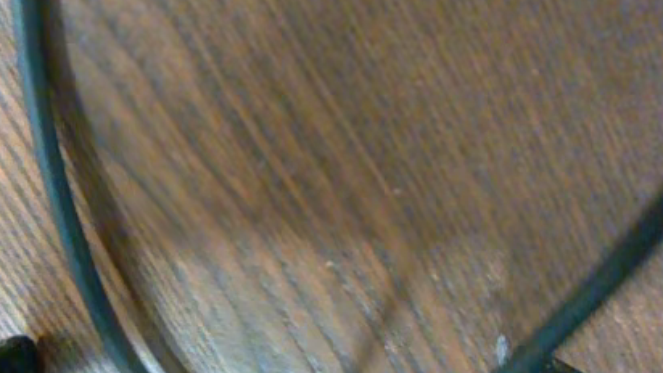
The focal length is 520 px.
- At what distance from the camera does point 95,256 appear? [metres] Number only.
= 0.093
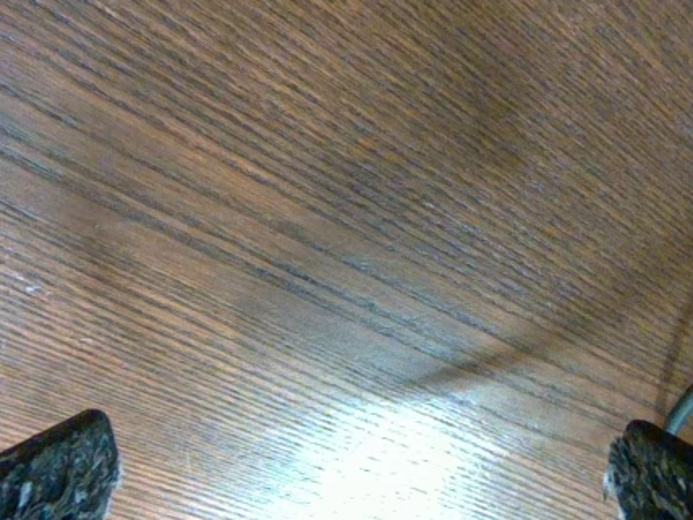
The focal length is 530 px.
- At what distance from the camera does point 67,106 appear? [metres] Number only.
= 0.102
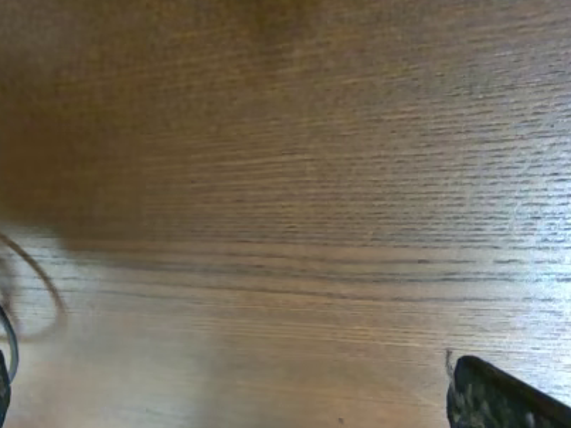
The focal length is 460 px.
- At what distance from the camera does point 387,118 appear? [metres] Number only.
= 0.149
